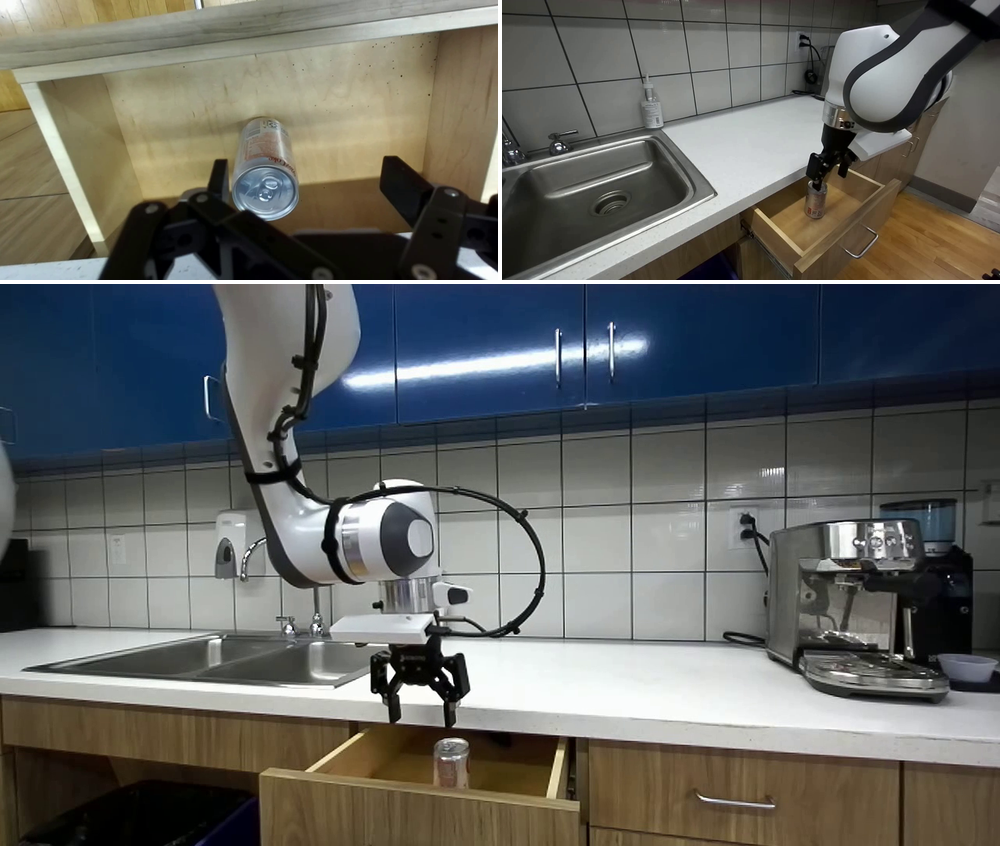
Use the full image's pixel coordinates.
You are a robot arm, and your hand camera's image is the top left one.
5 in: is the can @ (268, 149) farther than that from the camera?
yes

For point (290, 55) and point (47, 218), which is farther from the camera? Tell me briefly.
Farther: point (47, 218)

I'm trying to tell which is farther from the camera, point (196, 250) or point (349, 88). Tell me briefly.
Probably point (349, 88).

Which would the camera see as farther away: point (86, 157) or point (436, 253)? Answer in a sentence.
Point (86, 157) is further away.

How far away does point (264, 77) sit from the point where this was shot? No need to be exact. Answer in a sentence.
That's 12 in.

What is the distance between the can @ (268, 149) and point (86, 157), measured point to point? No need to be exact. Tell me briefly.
Estimated: 7 in.

